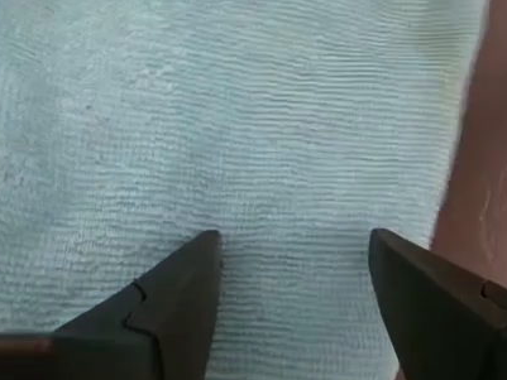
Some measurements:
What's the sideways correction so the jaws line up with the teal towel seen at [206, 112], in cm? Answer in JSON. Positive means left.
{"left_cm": 2.7}

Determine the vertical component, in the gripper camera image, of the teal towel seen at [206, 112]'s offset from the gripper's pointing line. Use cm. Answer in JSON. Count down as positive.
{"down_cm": -3.1}

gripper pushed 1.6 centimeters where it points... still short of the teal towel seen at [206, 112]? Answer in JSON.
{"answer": true}

